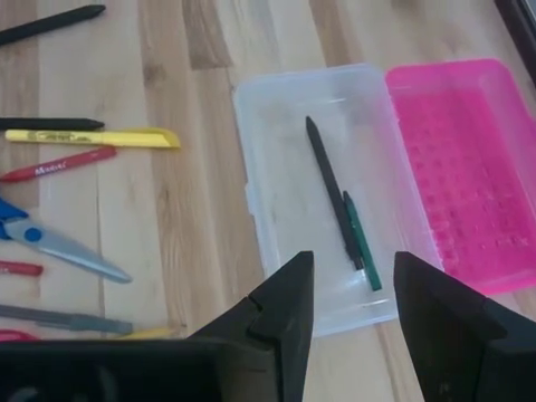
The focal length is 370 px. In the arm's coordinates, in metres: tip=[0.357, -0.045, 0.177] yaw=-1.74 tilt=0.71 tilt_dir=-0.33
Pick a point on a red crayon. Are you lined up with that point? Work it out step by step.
Red crayon: at (75, 161)
Going straight down, the gripper lands at: (299, 306)
Offset right in the picture ~ -0.190 m
Offset up in the picture ~ 0.114 m
Picture right, in the arm's axes = (cos(yaw), sin(yaw)) = (cos(-1.74), sin(-1.74)) = (-0.168, -0.986)
Picture up, in the arm's axes = (-sin(yaw), cos(yaw)) = (0.986, -0.168)
Move = offset right * picture right + offset up * picture up = -0.190 * (-0.168, -0.986) + 0.114 * (0.986, -0.168) = (0.144, 0.168) m
New position = tip + move = (0.357, -0.045) + (0.144, 0.168) = (0.501, 0.123) m
Length of the move = sqrt(0.144**2 + 0.168**2) = 0.221 m
Lined up (within 0.02 m)? 0.221 >= 0.02, so no
